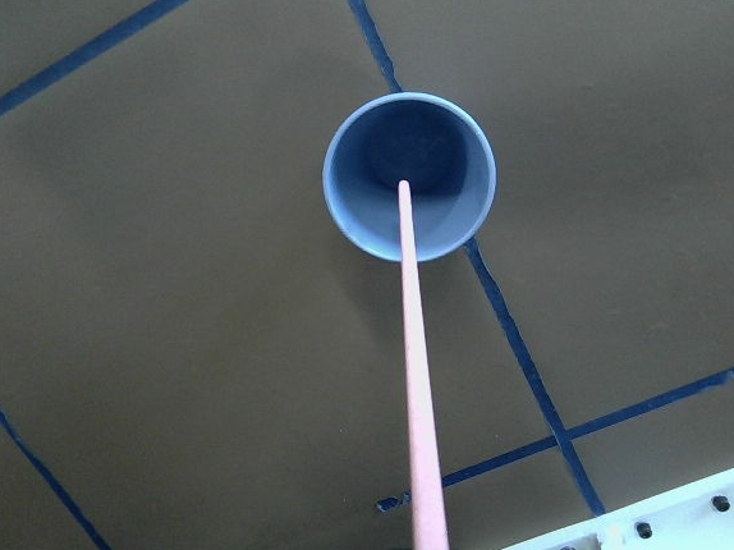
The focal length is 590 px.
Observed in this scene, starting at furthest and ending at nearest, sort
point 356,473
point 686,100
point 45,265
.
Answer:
1. point 356,473
2. point 45,265
3. point 686,100

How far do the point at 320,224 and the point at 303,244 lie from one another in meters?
0.019

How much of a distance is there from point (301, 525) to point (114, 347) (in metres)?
0.211

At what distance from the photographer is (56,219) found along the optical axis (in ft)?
1.378

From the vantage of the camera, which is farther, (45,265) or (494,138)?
(45,265)

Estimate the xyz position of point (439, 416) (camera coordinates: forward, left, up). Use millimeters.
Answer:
(452, -55, -108)

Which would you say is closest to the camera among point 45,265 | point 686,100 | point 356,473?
point 686,100

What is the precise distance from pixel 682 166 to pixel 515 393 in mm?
193

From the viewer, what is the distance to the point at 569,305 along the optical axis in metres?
0.414

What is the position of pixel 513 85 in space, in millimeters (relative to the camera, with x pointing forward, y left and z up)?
(367, -91, 119)

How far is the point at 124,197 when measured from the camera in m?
0.411

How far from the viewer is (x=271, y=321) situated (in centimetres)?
43.5

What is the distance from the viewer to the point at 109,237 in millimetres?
422

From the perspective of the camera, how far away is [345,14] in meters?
0.361

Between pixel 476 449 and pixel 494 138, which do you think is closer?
pixel 494 138

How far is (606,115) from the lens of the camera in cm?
37.0

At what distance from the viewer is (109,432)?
0.480m

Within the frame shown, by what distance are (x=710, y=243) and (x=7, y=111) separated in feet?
1.571

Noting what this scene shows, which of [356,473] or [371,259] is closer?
[371,259]

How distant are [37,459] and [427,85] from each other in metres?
0.432

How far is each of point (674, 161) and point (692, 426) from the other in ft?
0.660

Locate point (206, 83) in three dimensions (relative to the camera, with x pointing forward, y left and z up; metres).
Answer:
(0.381, 0.103, 0.123)

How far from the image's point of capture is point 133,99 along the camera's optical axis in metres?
0.388
